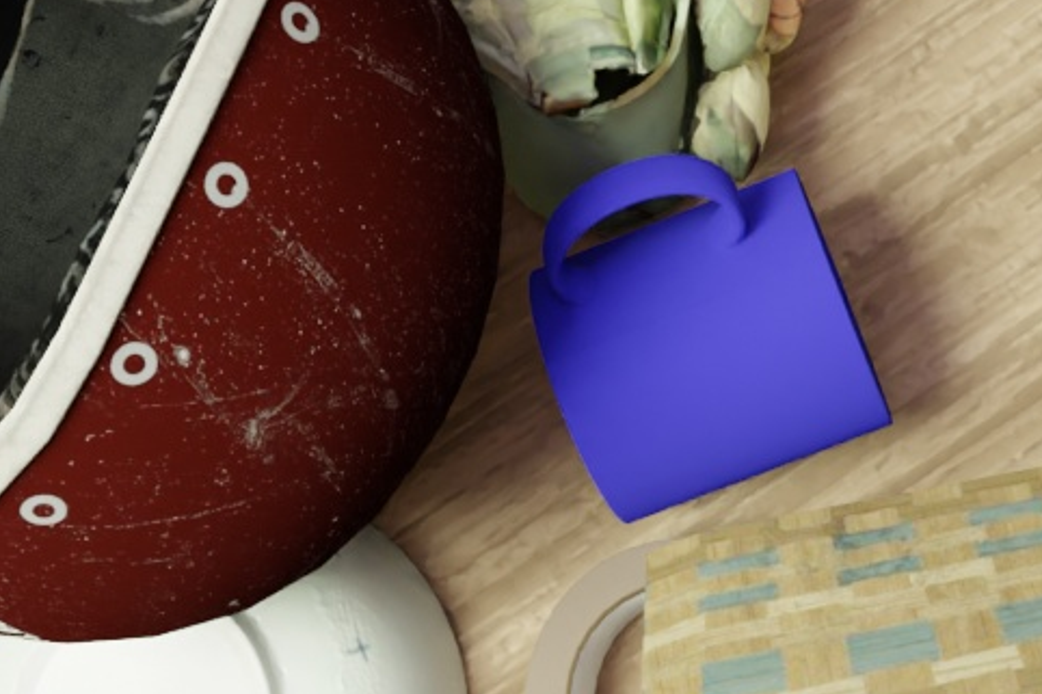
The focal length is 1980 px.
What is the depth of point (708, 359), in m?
0.53
